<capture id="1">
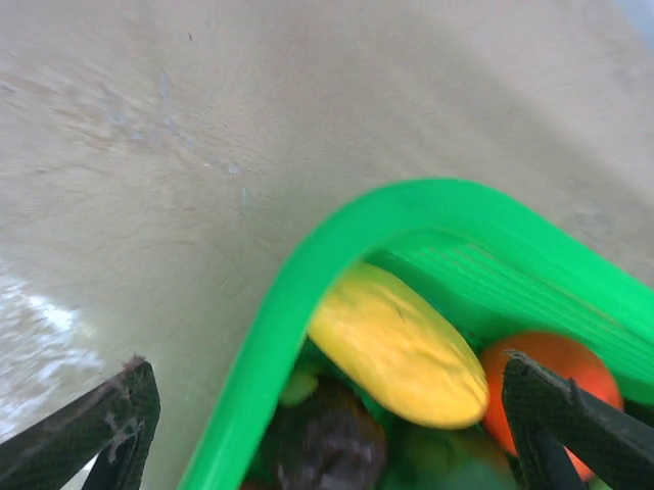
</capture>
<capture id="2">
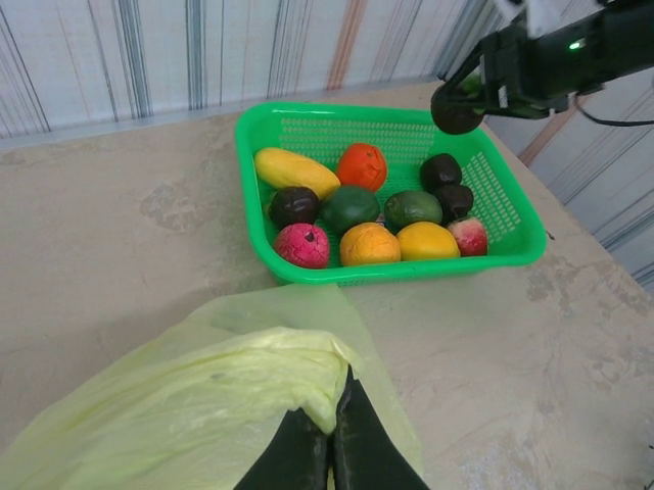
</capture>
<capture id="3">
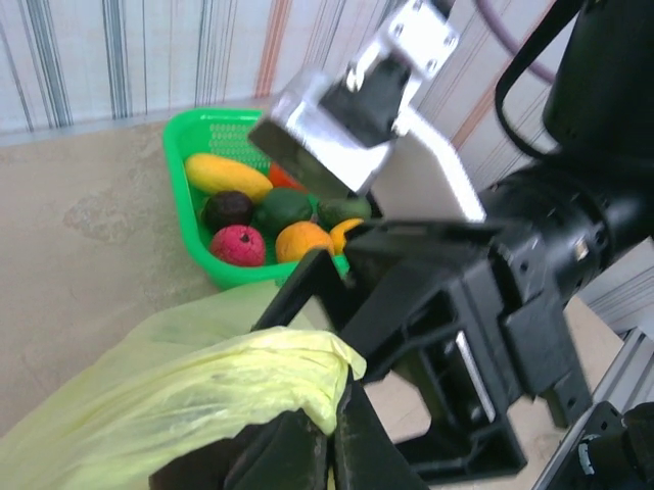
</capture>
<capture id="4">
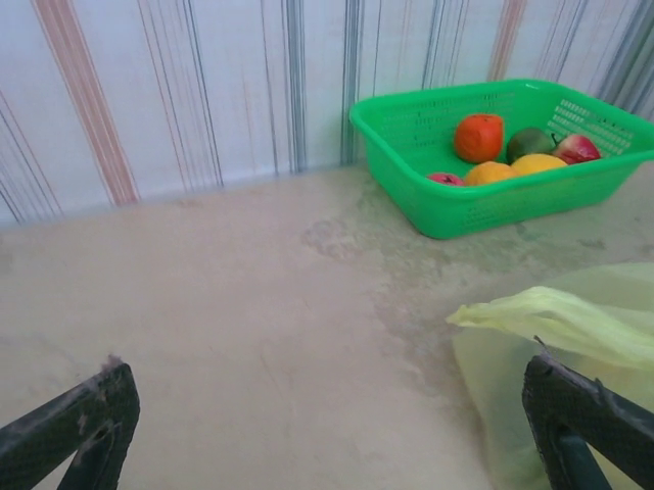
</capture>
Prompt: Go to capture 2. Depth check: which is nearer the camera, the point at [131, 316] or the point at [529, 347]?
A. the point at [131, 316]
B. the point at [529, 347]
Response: A

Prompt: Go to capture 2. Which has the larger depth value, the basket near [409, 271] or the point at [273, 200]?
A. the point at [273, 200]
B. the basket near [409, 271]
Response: A

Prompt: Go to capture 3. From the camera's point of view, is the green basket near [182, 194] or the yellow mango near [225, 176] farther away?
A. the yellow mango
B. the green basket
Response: A

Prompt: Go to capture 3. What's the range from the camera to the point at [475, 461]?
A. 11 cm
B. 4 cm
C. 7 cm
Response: A

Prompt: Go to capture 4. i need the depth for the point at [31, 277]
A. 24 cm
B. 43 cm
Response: B

